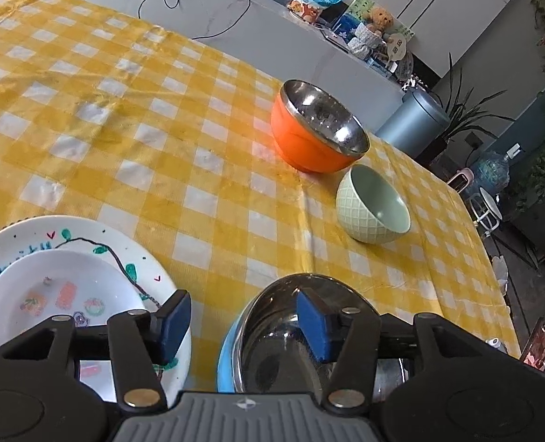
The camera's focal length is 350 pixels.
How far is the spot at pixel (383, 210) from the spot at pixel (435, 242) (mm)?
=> 169 mm
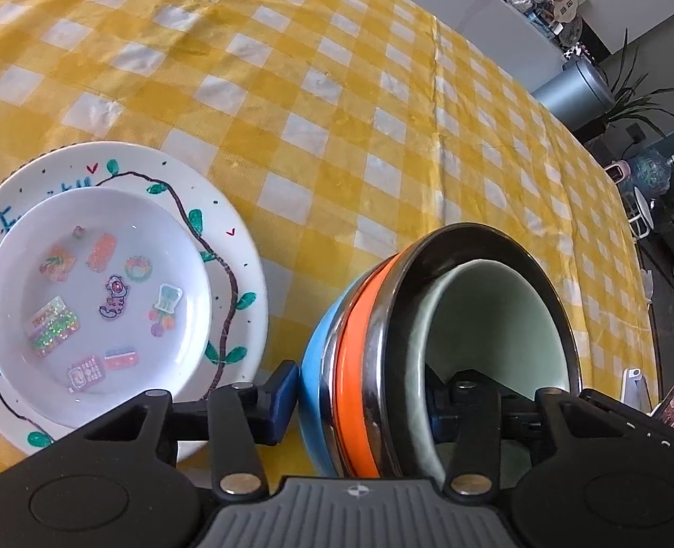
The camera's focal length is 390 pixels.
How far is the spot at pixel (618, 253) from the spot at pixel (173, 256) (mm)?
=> 586 mm
